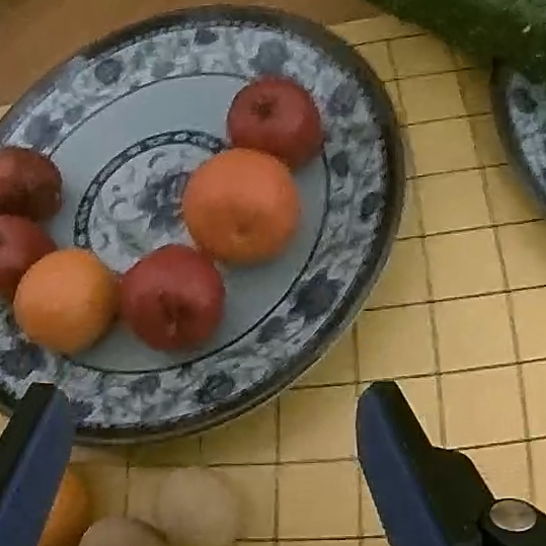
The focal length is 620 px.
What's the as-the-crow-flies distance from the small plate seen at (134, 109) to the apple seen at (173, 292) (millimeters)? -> 108 millimetres
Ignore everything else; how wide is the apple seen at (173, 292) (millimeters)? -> 30 millimetres
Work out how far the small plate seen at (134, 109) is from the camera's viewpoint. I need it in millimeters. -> 256 millimetres
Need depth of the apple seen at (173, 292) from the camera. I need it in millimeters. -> 175 millimetres
